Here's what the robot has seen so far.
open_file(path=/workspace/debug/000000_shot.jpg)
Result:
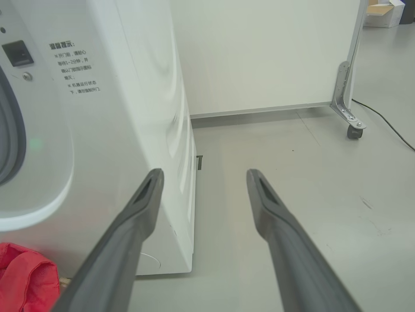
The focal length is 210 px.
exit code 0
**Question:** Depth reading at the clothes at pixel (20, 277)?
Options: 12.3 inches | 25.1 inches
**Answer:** 12.3 inches

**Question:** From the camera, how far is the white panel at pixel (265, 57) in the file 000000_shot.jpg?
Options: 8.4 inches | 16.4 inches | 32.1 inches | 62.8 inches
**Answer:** 32.1 inches

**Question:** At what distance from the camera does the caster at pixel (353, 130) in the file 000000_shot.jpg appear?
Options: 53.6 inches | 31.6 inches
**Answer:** 31.6 inches

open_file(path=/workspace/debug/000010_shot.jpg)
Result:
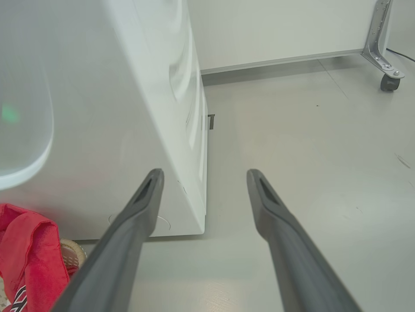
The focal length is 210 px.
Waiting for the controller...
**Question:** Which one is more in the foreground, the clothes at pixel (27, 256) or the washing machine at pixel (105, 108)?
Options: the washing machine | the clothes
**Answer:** the washing machine

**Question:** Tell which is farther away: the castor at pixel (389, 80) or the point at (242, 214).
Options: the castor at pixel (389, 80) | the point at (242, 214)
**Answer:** the castor at pixel (389, 80)

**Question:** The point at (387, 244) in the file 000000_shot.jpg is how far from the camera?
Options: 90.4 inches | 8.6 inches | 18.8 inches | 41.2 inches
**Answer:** 18.8 inches

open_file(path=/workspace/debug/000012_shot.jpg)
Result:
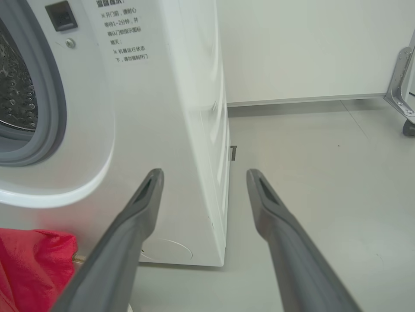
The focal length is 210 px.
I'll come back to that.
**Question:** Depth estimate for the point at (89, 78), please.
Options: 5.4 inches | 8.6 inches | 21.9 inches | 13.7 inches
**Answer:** 8.6 inches

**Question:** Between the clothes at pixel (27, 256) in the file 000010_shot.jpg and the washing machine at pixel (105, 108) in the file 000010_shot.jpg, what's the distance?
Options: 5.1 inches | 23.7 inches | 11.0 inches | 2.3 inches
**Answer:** 11.0 inches

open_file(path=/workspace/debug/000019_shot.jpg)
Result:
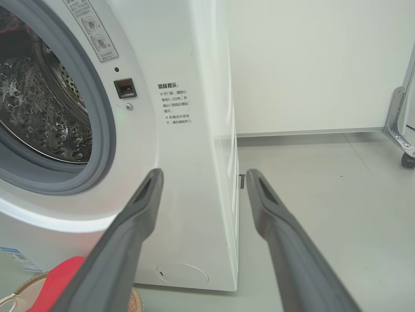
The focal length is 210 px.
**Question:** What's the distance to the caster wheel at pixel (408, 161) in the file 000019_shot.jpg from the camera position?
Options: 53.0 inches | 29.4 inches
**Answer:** 29.4 inches

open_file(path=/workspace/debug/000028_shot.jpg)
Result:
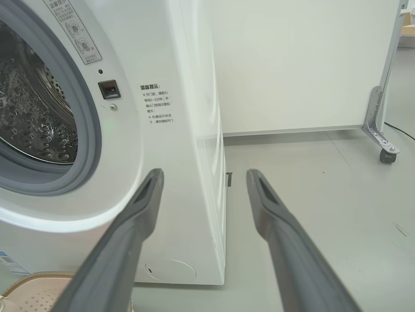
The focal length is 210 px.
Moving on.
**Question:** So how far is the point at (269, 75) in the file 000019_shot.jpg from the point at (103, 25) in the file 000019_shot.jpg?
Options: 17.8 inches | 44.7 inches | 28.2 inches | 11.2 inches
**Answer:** 28.2 inches

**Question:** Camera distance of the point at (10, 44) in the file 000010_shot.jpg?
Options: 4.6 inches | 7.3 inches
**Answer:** 7.3 inches

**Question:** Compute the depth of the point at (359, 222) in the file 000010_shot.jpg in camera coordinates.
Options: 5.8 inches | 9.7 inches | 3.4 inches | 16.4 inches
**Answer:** 16.4 inches

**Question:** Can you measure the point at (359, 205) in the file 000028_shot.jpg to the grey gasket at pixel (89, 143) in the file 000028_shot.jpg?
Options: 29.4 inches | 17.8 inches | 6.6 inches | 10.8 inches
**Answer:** 29.4 inches

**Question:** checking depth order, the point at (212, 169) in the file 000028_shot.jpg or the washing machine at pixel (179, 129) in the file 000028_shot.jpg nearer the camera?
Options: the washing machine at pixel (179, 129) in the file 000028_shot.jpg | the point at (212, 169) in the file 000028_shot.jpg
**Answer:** the washing machine at pixel (179, 129) in the file 000028_shot.jpg

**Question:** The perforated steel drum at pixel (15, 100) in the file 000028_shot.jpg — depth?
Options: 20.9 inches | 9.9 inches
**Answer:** 20.9 inches

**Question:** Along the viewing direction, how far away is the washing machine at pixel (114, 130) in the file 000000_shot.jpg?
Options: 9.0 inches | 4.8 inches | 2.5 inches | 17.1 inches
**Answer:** 9.0 inches

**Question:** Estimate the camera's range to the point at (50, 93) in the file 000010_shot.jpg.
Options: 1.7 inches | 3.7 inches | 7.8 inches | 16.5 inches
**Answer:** 7.8 inches

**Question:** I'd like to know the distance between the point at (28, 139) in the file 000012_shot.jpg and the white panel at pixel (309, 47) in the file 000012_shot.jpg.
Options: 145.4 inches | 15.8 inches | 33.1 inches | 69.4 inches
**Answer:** 33.1 inches

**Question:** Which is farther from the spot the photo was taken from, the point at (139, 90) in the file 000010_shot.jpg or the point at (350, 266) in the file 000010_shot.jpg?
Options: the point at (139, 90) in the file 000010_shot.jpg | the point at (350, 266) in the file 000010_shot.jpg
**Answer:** the point at (350, 266) in the file 000010_shot.jpg

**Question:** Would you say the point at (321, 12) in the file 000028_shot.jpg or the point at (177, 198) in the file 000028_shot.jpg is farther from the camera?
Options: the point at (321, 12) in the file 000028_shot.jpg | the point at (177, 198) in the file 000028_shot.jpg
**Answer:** the point at (321, 12) in the file 000028_shot.jpg

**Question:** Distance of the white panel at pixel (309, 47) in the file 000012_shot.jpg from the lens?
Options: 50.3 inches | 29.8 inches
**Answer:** 29.8 inches

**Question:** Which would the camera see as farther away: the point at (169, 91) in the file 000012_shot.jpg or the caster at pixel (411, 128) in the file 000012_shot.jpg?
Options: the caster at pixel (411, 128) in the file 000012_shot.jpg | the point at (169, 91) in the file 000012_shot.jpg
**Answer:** the caster at pixel (411, 128) in the file 000012_shot.jpg

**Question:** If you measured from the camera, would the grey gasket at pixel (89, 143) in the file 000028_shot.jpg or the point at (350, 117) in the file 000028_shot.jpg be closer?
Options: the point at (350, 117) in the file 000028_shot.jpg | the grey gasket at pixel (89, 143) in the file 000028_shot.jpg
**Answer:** the grey gasket at pixel (89, 143) in the file 000028_shot.jpg

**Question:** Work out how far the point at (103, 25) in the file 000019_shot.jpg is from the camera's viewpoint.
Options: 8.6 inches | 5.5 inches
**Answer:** 8.6 inches

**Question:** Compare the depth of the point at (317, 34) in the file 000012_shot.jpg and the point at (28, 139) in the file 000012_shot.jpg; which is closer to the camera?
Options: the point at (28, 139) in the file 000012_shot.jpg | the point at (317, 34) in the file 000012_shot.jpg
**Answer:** the point at (28, 139) in the file 000012_shot.jpg

